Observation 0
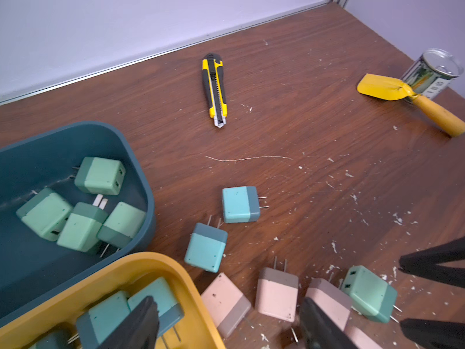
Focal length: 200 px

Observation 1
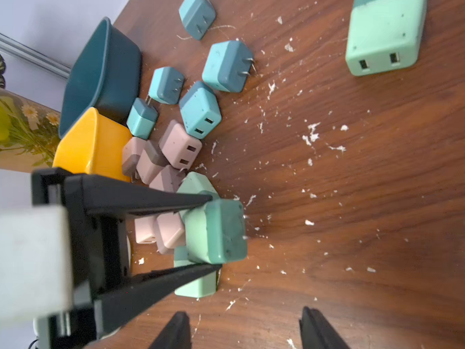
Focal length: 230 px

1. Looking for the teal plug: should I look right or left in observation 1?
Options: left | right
right
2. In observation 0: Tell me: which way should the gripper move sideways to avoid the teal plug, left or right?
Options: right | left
right
